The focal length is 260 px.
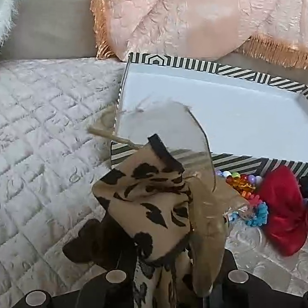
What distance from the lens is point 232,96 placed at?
0.403 metres

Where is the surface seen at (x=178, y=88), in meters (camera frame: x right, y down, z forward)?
(0.036, -0.102, 0.395)

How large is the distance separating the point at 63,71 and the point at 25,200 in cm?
27.5

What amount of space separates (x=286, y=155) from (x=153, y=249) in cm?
29.1

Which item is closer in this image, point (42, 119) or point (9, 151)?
point (9, 151)

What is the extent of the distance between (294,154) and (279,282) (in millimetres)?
193

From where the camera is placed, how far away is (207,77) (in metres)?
0.422

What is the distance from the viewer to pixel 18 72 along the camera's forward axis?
40.2cm

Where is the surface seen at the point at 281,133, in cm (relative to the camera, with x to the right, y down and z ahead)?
(18.4, -3.1, 34.6)

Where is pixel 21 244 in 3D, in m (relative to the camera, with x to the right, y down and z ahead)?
(-0.109, 0.071, 0.184)

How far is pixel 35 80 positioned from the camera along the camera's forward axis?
1.262ft

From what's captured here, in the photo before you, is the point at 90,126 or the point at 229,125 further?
the point at 229,125

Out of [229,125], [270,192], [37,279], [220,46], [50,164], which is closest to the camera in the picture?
[37,279]

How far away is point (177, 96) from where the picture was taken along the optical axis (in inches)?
14.80

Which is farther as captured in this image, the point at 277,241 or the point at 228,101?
the point at 228,101

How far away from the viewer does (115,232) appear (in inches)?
4.72

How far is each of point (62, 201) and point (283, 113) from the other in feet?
1.182

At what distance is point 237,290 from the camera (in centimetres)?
7.1

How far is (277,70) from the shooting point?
1.724ft

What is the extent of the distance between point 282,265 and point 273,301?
160 millimetres

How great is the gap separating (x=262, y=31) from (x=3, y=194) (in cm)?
51.6

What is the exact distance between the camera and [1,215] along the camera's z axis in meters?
0.201

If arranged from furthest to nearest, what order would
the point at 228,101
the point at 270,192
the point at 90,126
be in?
the point at 228,101, the point at 90,126, the point at 270,192
